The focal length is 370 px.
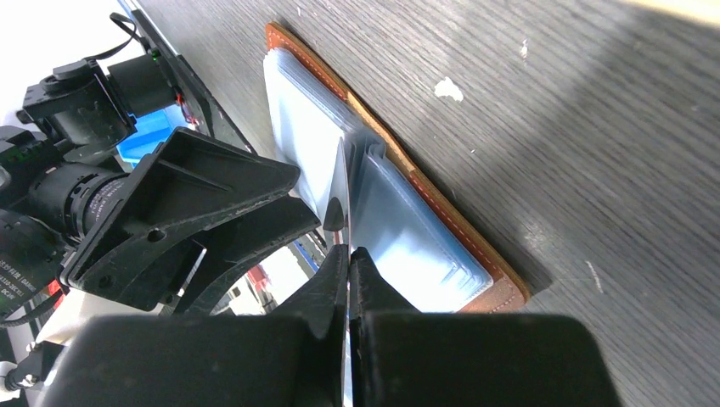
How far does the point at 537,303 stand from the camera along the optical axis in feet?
0.393

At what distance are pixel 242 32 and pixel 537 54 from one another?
0.185m

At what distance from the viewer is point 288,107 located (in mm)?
176

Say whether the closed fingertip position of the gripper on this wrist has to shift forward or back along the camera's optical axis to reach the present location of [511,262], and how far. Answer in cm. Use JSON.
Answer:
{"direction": "back", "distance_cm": 2.9}

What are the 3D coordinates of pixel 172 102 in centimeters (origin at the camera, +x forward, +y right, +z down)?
(43.9, -22.0, -12.8)

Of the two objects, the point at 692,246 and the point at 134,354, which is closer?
the point at 134,354

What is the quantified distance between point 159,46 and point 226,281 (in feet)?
1.076

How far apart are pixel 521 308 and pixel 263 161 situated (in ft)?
0.485

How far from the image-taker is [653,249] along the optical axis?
80mm

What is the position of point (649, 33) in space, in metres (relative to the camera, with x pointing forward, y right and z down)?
(0.062, 0.050, -0.030)

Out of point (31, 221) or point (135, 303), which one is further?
point (31, 221)

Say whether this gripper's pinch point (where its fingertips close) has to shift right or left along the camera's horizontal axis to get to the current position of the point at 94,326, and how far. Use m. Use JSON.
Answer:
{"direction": "left", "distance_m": 0.021}

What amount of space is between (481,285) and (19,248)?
0.264 meters

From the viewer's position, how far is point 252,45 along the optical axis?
212 mm

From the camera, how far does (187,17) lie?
29.8cm

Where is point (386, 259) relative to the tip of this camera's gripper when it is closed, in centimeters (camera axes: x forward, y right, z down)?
(1.7, 1.7, 0.5)

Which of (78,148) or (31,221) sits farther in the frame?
(78,148)

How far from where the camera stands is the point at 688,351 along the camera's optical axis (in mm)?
85

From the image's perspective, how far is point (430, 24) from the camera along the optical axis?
100 millimetres

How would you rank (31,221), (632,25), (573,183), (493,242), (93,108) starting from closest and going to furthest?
(632,25) < (573,183) < (493,242) < (31,221) < (93,108)

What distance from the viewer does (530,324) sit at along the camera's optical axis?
33 millimetres

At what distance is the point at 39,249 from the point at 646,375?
1.006 feet

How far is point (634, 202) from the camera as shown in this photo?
78 mm

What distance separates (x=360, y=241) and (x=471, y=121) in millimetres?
91

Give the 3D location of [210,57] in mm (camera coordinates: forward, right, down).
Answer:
(297, -118, -123)

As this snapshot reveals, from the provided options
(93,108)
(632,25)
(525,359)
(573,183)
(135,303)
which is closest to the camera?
(525,359)

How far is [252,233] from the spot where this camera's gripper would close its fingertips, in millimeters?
114
